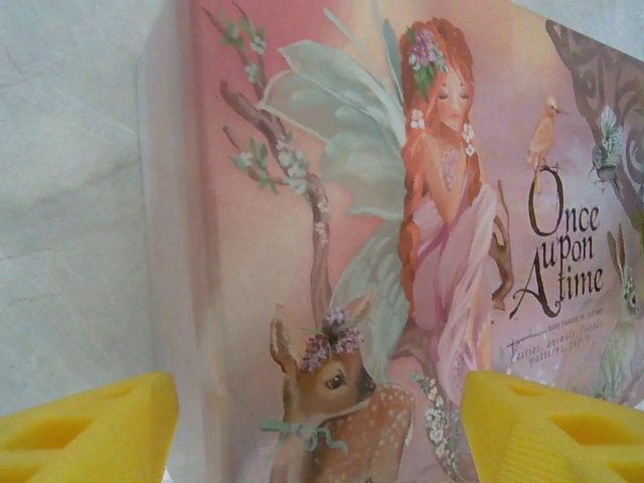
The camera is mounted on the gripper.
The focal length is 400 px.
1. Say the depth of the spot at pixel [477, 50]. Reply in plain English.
About 4.9 inches from the camera.
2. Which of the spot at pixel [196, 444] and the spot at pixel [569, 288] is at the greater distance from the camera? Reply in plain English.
The spot at pixel [569, 288].
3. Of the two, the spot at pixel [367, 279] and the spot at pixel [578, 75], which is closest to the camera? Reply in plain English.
Closer: the spot at pixel [367, 279]
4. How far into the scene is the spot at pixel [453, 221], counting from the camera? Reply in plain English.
Depth: 4.7 inches.
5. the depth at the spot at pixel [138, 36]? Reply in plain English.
5.9 inches or so.
